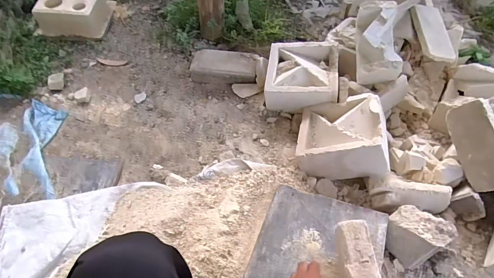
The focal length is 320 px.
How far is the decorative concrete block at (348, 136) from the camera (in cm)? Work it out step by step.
Edges: (295, 148), (388, 148)
Actual size: about 23.7 cm
Size in pixels = 388 - 295 = 93 px
Distance from the camera = focal length * actual size / size in pixels = 320 * 23.7 / 93 = 81.5 cm
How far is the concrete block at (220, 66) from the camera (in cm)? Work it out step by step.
Edges: (189, 65), (256, 71)
Actual size: about 21.3 cm
Size in pixels = sqrt((256 - 189)^2 + (71 - 65)^2) = 67 px
Distance from the camera = focal length * actual size / size in pixels = 320 * 21.3 / 67 = 101.7 cm
